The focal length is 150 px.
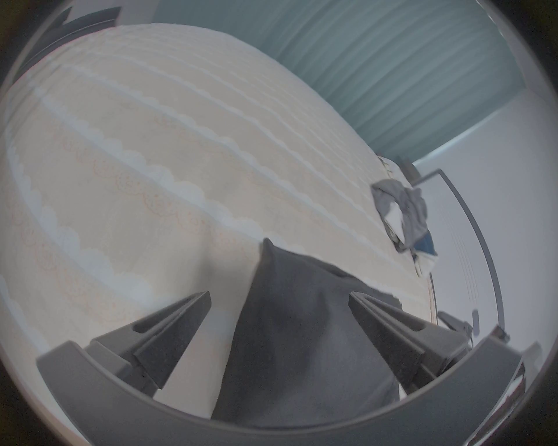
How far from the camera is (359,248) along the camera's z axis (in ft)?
0.749

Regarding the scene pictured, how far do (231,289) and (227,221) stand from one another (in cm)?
5.3

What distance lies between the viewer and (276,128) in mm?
226

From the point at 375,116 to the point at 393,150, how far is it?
0.449 meters

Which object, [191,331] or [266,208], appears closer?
[191,331]

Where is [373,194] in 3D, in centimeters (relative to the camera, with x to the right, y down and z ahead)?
(29.3, -9.0, 41.4)

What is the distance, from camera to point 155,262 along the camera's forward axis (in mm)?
77

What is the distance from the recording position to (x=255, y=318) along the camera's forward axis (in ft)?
0.290

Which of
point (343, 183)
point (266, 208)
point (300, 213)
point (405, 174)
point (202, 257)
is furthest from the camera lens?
point (405, 174)

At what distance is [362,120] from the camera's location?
1.109 m

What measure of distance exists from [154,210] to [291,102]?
42.1 centimetres

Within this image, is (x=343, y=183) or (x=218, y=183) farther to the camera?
(x=343, y=183)

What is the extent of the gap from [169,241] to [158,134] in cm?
10.4

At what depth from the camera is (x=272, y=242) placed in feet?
0.446

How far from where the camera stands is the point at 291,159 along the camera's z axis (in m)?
0.211

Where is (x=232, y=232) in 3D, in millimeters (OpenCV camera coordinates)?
(-36, 7, 118)

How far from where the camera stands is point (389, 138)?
1.167 m

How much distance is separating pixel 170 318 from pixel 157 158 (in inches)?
4.71

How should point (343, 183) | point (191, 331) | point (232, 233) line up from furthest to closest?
1. point (343, 183)
2. point (232, 233)
3. point (191, 331)

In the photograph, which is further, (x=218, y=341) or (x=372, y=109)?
(x=372, y=109)

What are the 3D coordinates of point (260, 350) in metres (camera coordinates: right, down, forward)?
(-0.011, 0.082, 0.079)

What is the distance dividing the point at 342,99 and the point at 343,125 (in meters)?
0.695

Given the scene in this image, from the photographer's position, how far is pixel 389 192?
15.55 inches
